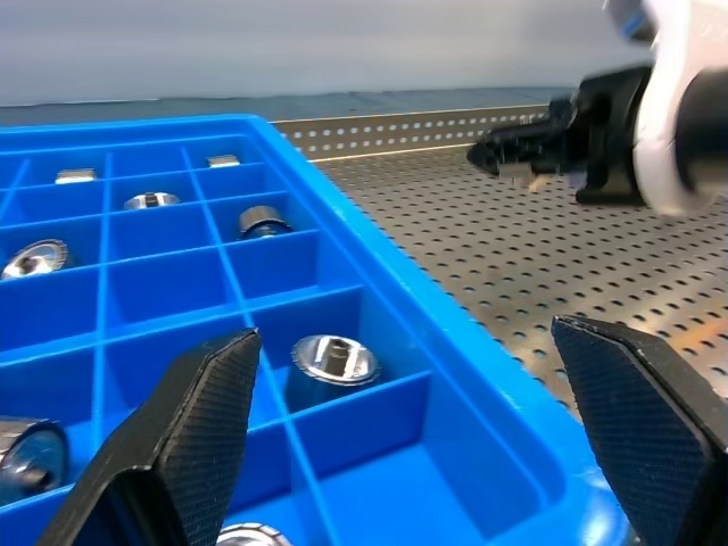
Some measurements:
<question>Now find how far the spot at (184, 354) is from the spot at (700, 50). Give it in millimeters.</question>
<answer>187 millimeters</answer>
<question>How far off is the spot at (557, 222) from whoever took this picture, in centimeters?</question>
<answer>38.4 centimeters</answer>
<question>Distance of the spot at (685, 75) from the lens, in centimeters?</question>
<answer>15.3 centimeters</answer>
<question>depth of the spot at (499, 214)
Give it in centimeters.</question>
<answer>38.8 centimeters</answer>
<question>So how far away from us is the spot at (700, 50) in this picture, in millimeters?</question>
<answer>152 millimeters</answer>
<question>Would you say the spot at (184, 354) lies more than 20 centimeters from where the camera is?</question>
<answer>no</answer>
